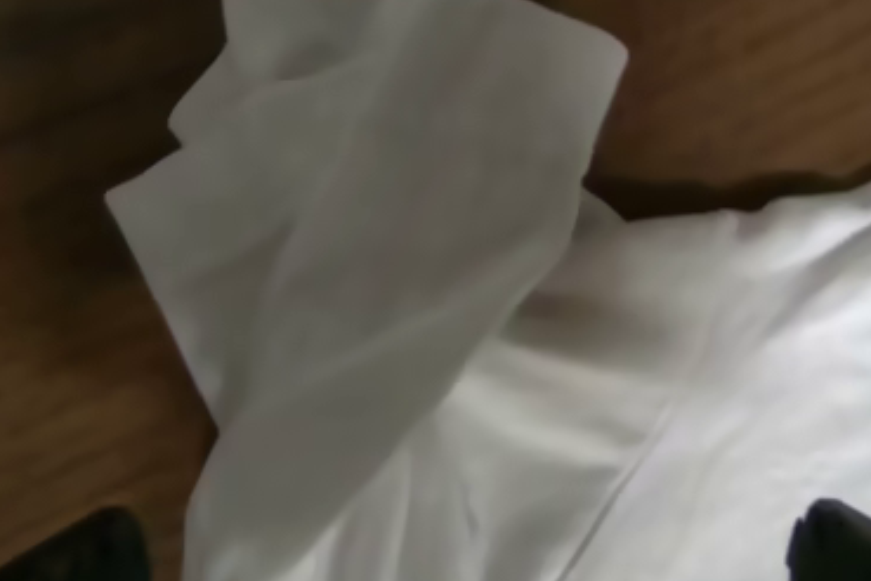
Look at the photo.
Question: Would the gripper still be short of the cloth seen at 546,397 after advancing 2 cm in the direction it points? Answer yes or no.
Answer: Yes

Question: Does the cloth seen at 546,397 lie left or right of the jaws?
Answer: I'd say right.

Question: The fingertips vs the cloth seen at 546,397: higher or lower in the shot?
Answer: In the shot, the fingertips appear lower than the cloth seen at 546,397.

